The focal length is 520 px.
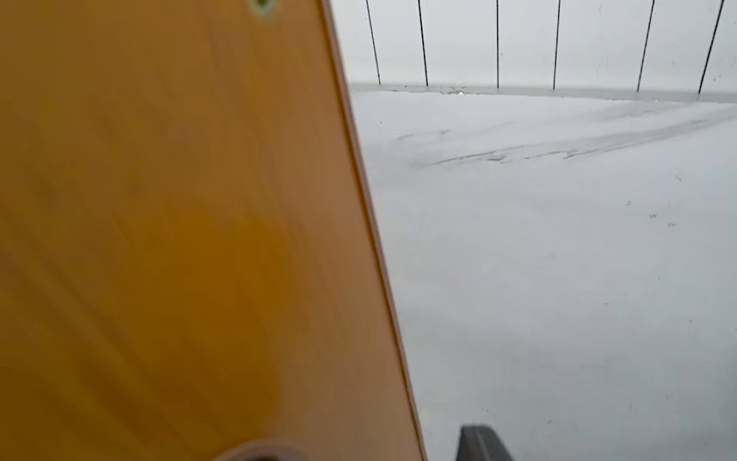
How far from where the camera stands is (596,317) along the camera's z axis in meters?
0.346

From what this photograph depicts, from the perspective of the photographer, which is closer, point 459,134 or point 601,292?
point 601,292

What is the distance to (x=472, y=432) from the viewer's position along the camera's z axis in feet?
0.325

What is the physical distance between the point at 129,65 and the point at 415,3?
500 mm

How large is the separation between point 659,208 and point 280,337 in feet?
1.248

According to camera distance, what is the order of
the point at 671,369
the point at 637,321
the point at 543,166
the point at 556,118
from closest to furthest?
the point at 671,369, the point at 637,321, the point at 543,166, the point at 556,118

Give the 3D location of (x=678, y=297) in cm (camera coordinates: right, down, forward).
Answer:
(20.1, 3.8, 34.5)

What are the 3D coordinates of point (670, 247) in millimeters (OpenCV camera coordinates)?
(211, 9, 369)

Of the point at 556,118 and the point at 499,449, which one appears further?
the point at 556,118

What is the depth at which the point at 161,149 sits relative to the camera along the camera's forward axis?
0.216 feet

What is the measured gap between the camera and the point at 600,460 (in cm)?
29.4

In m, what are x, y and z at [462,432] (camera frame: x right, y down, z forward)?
(0.018, 0.034, 0.102)

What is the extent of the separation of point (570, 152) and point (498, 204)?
8.5 cm

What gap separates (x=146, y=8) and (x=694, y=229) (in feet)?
1.336

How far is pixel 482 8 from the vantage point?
0.494m

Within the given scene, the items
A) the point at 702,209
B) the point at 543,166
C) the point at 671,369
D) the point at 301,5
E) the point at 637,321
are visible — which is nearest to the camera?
the point at 301,5

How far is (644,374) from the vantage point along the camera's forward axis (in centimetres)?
31.8

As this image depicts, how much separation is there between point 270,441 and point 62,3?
0.234 ft

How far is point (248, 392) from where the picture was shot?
0.088 meters

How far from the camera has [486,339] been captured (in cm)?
35.0

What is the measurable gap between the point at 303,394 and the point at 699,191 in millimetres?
398

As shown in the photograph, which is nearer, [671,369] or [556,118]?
[671,369]

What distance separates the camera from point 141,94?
0.204ft
